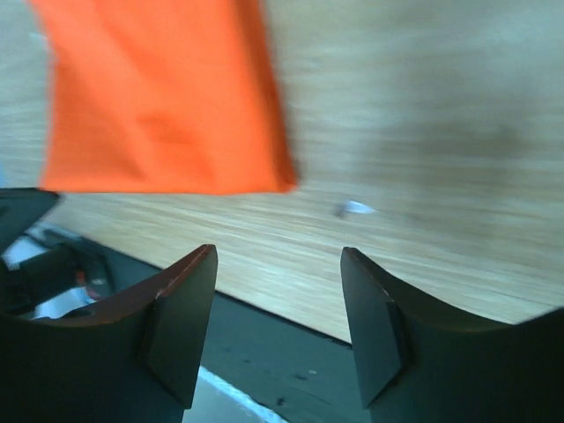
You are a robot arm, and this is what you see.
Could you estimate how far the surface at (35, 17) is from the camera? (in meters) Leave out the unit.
0.310

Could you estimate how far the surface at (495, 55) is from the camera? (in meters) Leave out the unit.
0.119

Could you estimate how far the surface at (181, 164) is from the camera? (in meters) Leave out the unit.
0.228

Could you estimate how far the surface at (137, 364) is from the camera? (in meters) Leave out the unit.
0.070

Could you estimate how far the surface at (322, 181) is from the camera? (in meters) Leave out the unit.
0.184

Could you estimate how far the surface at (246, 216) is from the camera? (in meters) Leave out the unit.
0.234

